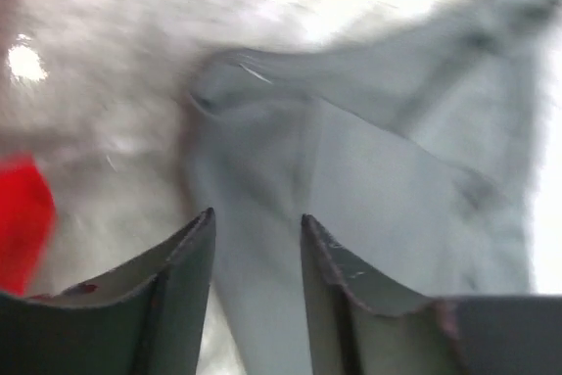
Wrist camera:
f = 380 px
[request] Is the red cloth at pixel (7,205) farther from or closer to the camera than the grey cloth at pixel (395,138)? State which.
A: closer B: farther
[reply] A
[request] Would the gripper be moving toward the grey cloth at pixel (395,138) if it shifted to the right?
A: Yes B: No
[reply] A
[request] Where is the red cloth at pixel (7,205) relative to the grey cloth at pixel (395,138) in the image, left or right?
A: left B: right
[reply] A
